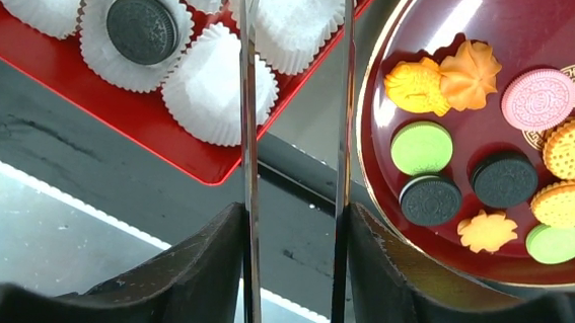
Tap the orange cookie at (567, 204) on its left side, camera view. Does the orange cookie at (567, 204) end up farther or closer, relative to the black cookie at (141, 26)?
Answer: Farther
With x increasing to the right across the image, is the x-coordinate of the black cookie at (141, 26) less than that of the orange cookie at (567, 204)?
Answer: Yes
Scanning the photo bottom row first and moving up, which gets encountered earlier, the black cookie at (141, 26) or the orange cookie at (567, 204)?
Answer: The orange cookie
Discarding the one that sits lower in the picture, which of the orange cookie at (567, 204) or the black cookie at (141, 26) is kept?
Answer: The black cookie
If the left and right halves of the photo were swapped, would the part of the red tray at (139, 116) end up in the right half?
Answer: Yes
